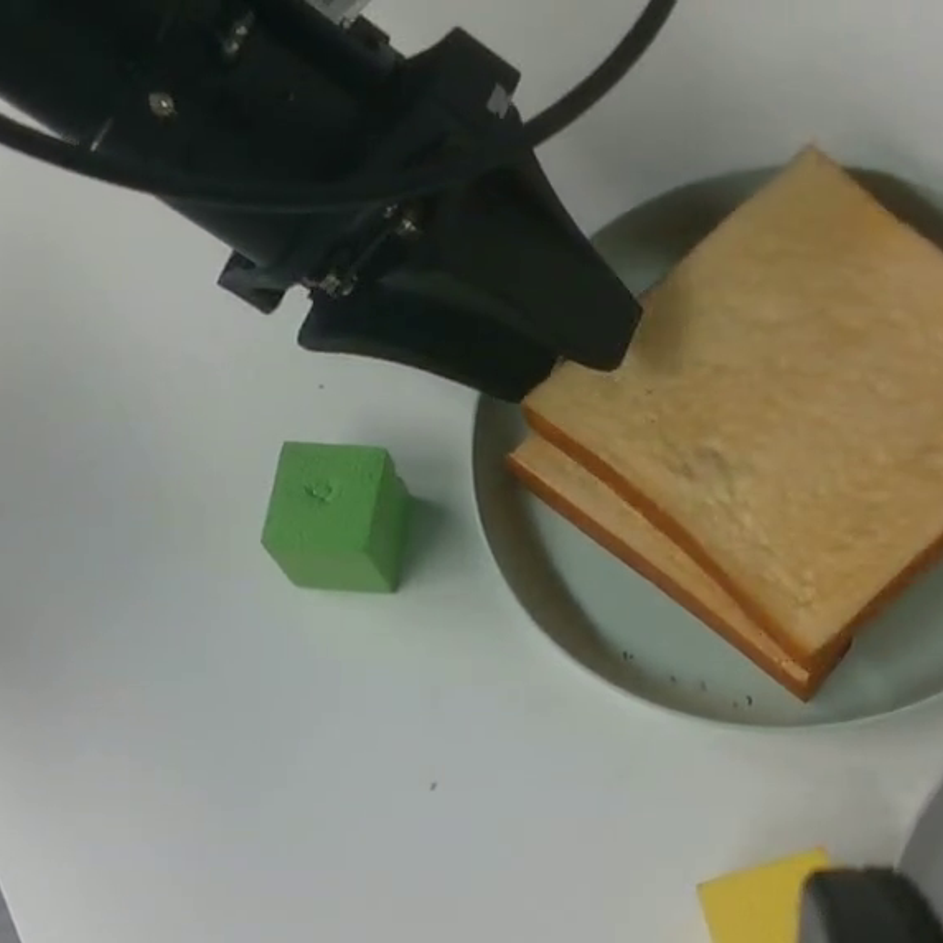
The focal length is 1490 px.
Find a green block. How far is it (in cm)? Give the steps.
Pixel: (342, 500)
Opposite edges: (329, 590), (344, 445)
Apparent size = √((344 - 329)² + (590 - 445)²) = 146 px
True size ≈ 4.5 cm
Distance = focal length × true size / apparent size = 1490 × 4.5 / 146 = 45.9 cm
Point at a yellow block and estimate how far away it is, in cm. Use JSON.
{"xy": [752, 900], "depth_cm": 37.9}
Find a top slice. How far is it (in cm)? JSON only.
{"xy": [839, 393], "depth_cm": 41.5}
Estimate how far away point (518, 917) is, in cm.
42.6
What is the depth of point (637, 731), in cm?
43.8
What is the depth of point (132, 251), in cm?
54.5
